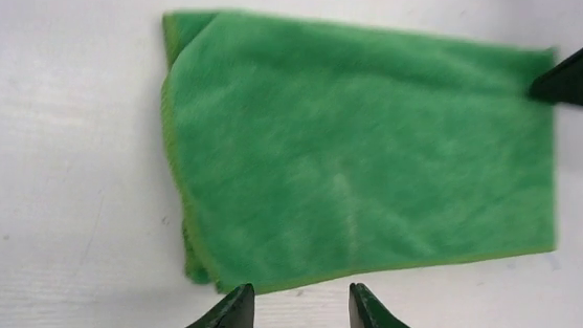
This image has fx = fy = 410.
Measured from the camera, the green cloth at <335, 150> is 25 cm away.
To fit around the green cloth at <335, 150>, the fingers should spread 15 cm.
